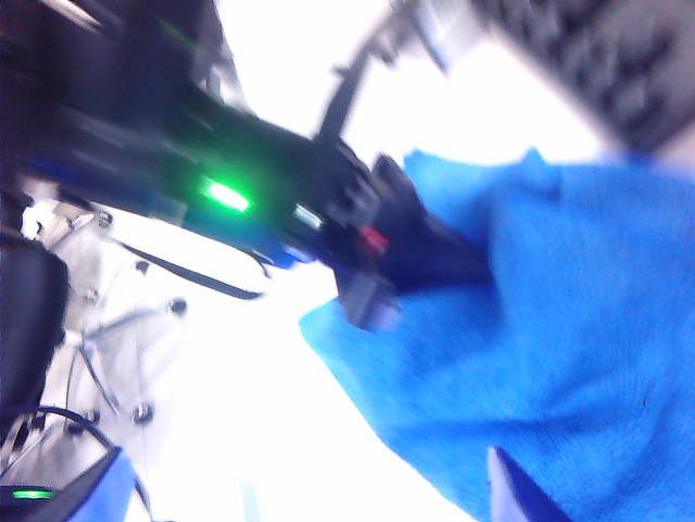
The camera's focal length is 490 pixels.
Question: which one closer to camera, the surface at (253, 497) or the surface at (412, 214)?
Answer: surface at (412, 214)

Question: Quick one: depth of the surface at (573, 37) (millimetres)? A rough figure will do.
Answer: 243

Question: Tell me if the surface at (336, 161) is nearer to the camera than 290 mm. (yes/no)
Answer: yes

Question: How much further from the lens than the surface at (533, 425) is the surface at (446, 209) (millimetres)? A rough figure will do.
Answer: 62

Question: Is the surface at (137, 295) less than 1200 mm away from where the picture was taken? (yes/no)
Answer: no

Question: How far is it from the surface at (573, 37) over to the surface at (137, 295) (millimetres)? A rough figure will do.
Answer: 1903

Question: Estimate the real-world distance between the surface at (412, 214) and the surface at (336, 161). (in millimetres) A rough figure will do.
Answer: 39

